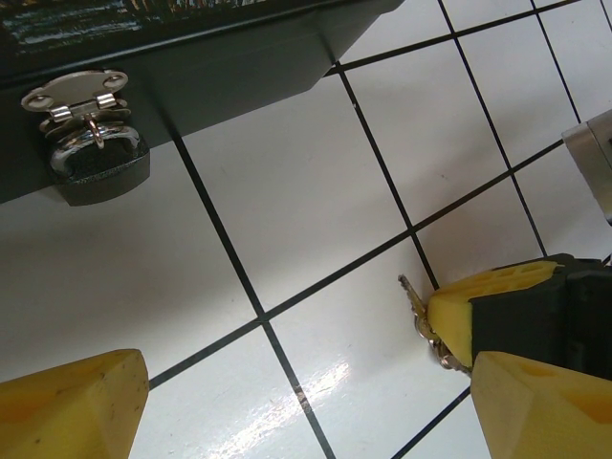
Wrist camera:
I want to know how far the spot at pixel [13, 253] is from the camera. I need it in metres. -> 0.140 metres
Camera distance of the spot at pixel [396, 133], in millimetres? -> 222 millimetres
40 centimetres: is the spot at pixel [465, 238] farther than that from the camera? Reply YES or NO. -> NO
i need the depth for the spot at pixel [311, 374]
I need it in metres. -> 0.183 metres
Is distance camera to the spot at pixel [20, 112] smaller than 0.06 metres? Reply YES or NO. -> NO
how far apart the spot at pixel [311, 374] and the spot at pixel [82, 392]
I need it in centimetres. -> 12.8 centimetres
